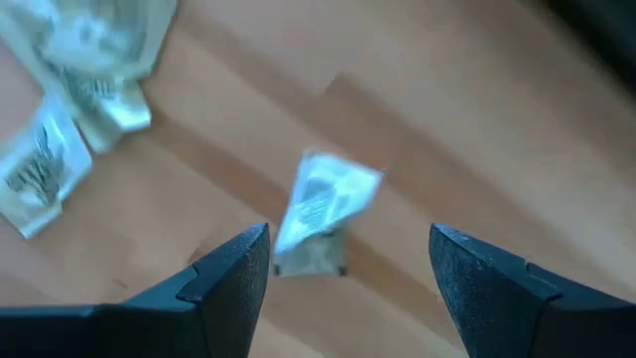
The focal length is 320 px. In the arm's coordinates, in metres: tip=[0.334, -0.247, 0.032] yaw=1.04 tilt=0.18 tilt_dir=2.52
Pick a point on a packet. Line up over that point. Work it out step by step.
Packet: at (336, 184)
Spot straight below the gripper: (347, 214)
Error right in the picture ≈ -0.005 m
Error up in the picture ≈ 0.012 m
Picture right, in the arm's axes = (cos(yaw), sin(yaw)) = (cos(1.04), sin(1.04)) = (0.506, 0.862)
Picture up, in the arm's axes = (-sin(yaw), cos(yaw)) = (-0.862, 0.506)
Move = error right × picture right + error up × picture up = -0.005 × (0.506, 0.862) + 0.012 × (-0.862, 0.506) = (-0.013, 0.002) m
New position = tip + move = (0.334, -0.247) + (-0.013, 0.002) = (0.321, -0.245) m
Length of the move = √((-0.013)² + 0.002²) = 0.013 m
Lined up before moving (within 0.02 m)? 0.013 < 0.02, so yes
